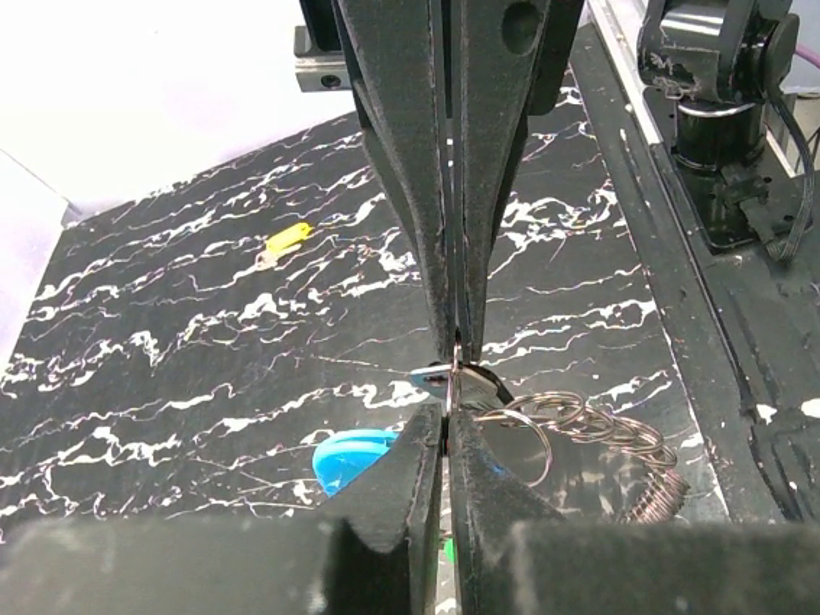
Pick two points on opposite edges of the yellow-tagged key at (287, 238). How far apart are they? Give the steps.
Actual size ≈ 5.2 cm
Opposite edges: (267, 250), (310, 226)
Size in the image = sqrt((310 - 267)^2 + (250 - 226)^2) = 49 px
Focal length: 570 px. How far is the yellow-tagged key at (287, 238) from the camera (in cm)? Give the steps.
Depth = focal length * actual size / size in the image = 570 * 5.2 / 49 = 60.5 cm
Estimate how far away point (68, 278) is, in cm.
70.9
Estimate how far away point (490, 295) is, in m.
0.46
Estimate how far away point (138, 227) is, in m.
0.71
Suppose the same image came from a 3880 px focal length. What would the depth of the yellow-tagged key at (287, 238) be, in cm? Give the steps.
Depth = focal length * actual size / size in the image = 3880 * 5.2 / 49 = 411.8 cm
